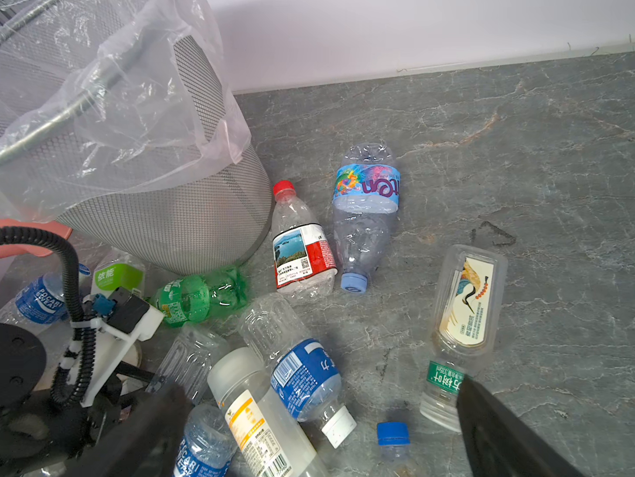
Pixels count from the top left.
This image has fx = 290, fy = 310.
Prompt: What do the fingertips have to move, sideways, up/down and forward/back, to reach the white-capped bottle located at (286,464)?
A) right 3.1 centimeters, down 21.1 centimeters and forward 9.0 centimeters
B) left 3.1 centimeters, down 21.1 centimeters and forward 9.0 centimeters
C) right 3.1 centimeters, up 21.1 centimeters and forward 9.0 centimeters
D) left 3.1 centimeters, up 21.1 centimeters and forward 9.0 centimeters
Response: B

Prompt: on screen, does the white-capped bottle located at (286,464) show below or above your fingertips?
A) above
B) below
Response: B

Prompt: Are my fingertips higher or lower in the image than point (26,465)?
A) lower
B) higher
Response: B

